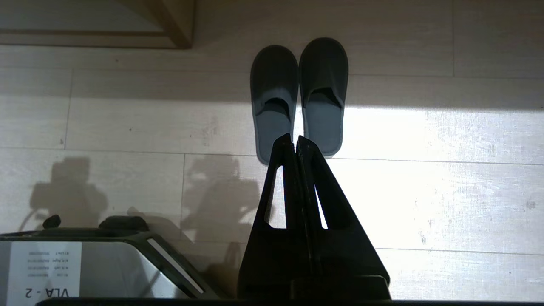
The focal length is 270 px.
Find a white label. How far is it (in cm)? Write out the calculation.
Location: (44, 260)
Endpoints: (9, 273), (80, 273)
Size in pixels = 80 − 9 = 71 px
Physical size ≈ 9.7 cm
Distance from the camera = focal length × physical size / size in pixels = 270 × 9.7 / 71 = 36.9 cm
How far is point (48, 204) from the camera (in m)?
0.624
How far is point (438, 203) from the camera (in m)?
0.601
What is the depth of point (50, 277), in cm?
36.9
